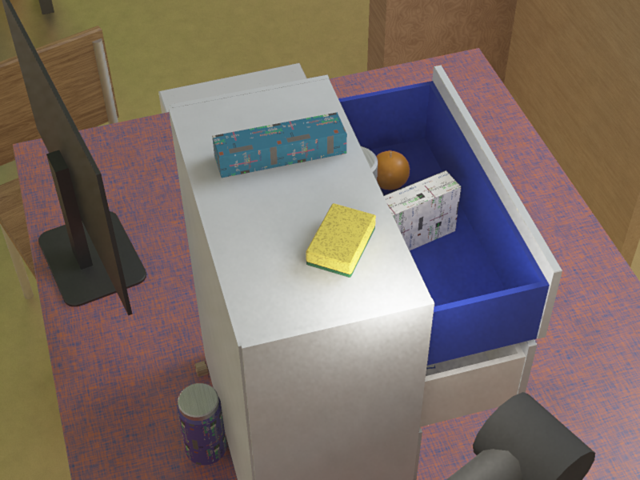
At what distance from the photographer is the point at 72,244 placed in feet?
6.791

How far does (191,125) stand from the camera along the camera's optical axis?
1478 mm

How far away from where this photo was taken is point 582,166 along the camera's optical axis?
3059mm

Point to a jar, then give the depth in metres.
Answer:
(202, 424), 1.697 metres

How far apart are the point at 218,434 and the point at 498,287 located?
569mm

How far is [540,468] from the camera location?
1.239 meters

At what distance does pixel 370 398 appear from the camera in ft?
4.485

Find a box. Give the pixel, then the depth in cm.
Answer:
(279,145), 139.3 cm

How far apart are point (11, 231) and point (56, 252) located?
0.755 meters

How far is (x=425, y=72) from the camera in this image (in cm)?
252.2

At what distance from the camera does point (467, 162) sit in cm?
150.2

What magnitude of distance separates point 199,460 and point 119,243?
1.811 ft

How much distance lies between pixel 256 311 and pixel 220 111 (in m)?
0.374

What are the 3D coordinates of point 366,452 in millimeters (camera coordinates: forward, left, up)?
(1467, -66, -299)

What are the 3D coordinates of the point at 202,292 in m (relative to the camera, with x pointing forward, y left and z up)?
(1.648, 0.187, -0.083)

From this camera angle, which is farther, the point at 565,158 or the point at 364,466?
the point at 565,158

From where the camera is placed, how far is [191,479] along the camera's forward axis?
5.835ft

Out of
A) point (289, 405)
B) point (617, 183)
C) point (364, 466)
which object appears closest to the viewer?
point (289, 405)

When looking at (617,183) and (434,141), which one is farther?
(617,183)
